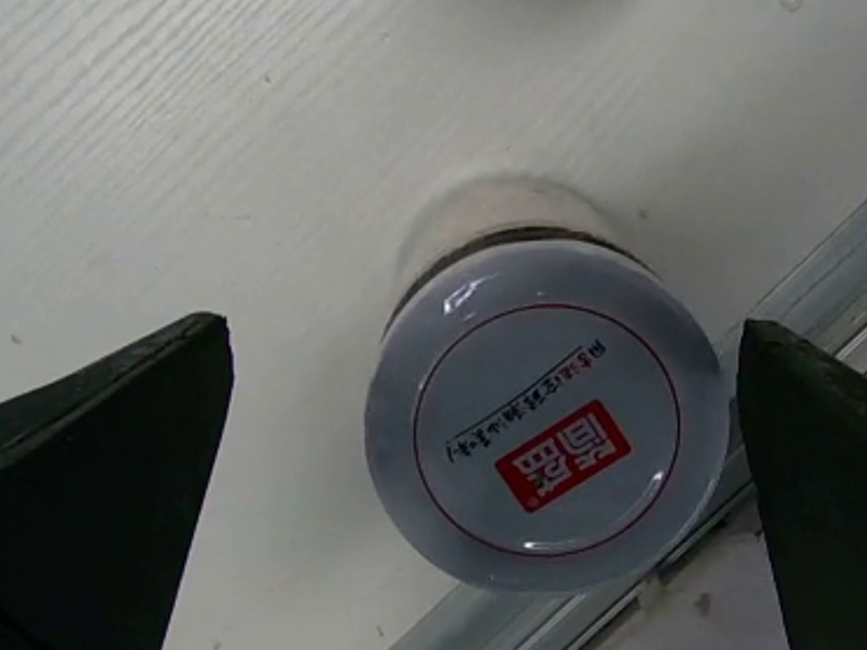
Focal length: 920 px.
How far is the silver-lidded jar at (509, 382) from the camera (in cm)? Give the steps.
Real span ≈ 5.9 cm
Edges: (382, 350), (729, 439)
Apparent span = √((729 - 382)² + (439 - 350)²) = 358 px
Distance from the camera = focal length × real span / apparent span = 920 × 5.9 / 358 = 15.2 cm
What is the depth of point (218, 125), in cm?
23.2
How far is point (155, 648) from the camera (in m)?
0.121
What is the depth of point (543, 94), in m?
0.236
